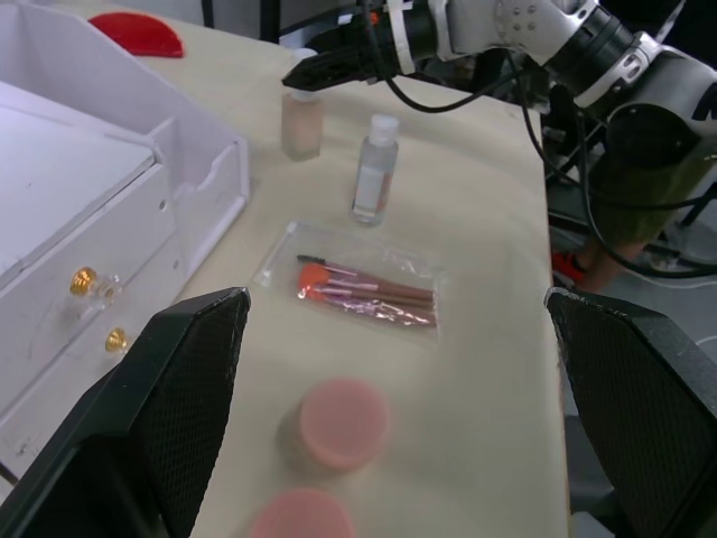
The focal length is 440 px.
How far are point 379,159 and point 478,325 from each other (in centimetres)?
16.1

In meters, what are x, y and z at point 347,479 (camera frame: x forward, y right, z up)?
(0.255, -0.006, -0.124)

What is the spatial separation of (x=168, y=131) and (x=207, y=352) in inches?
13.30

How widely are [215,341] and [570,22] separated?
358mm

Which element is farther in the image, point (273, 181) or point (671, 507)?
point (273, 181)

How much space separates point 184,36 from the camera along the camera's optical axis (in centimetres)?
74.3

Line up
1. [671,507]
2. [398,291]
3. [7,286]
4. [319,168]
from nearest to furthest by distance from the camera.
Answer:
[671,507] < [7,286] < [398,291] < [319,168]

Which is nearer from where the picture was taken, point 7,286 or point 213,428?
point 213,428

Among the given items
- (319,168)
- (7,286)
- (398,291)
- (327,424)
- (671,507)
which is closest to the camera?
(671,507)

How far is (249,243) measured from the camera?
1.289 ft

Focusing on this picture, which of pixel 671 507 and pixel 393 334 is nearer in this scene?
pixel 671 507

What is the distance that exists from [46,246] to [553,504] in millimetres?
310

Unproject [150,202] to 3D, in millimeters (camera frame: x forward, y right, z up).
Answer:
(249, -118, 37)

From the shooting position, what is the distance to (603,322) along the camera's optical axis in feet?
0.260

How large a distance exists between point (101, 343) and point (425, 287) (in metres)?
0.244

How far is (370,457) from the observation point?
26.0 centimetres

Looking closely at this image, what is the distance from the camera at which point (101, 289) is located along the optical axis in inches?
8.51

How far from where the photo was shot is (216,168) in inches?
13.45

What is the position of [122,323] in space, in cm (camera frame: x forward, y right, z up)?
(24.4, -13.2, -3.2)

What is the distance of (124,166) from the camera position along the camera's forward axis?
9.64 inches

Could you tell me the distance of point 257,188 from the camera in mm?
454

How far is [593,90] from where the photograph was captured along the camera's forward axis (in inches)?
13.41

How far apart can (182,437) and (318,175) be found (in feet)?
1.436
